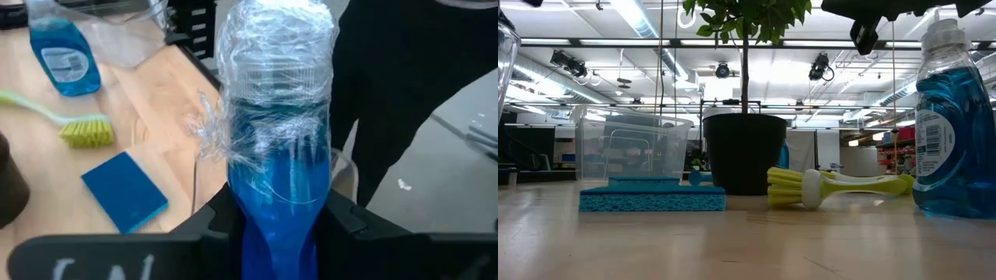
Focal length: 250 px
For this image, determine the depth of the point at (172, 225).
Around 311 millimetres.
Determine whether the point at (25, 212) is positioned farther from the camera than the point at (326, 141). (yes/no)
Yes.
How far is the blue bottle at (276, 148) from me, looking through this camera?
Around 70 millimetres.
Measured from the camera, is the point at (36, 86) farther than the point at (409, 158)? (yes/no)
No.
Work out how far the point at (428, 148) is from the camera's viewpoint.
Around 1721 millimetres.
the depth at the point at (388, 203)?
Around 1384 millimetres.
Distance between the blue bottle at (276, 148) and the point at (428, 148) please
Around 2050 millimetres.
